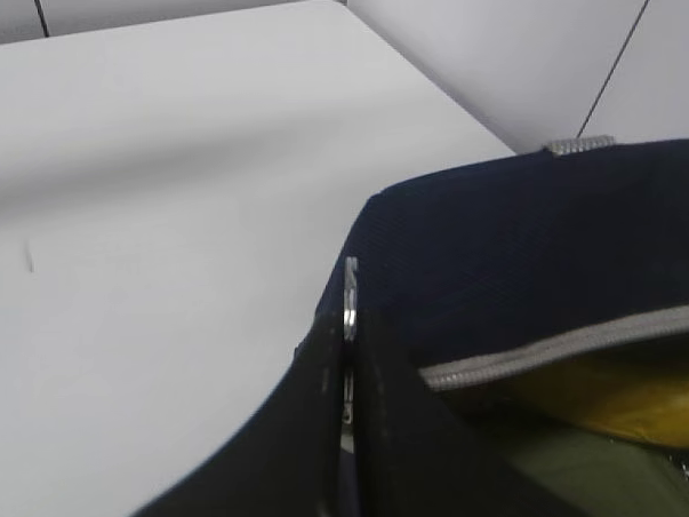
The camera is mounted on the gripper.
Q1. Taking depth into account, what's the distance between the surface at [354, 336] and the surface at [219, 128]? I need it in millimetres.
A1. 482

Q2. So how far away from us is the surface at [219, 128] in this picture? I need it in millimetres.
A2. 549

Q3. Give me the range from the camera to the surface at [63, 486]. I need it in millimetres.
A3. 315

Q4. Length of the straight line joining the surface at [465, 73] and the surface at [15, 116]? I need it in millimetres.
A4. 468

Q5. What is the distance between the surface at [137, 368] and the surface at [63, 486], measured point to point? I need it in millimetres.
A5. 76

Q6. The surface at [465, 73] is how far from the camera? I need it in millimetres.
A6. 638

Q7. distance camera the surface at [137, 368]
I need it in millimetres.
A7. 366

